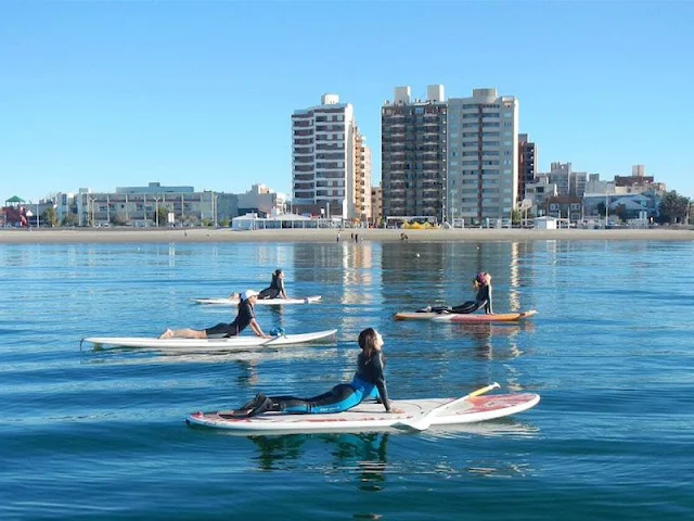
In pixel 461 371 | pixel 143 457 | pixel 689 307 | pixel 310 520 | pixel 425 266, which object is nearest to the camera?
pixel 310 520

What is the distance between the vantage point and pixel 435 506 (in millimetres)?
11188

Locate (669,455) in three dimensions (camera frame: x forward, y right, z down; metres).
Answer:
(13.27, 5.59, 3.38)

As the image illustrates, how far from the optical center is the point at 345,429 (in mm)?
14070

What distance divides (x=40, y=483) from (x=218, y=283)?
3758 cm

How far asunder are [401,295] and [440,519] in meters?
29.5

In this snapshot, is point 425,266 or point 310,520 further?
point 425,266

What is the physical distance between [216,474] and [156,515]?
5.36 feet

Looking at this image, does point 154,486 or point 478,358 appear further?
point 478,358

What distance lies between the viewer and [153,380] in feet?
63.9

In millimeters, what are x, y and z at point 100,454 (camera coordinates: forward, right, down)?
(13594, -4381, 3438)

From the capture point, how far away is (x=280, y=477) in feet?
40.6

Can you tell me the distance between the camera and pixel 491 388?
1596cm

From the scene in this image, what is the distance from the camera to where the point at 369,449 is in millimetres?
13625

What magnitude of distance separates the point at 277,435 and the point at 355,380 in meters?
1.77

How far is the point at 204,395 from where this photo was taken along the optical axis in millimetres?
17672

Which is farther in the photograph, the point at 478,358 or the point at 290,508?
the point at 478,358

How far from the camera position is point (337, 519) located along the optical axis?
10859 mm

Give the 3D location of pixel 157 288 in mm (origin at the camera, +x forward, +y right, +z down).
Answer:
(46656, -11534, 1685)

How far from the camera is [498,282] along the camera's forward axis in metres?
48.6

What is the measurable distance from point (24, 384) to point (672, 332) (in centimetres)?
2156

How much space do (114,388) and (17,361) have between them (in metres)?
5.11

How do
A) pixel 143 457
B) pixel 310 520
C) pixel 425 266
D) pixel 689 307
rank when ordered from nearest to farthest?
pixel 310 520, pixel 143 457, pixel 689 307, pixel 425 266
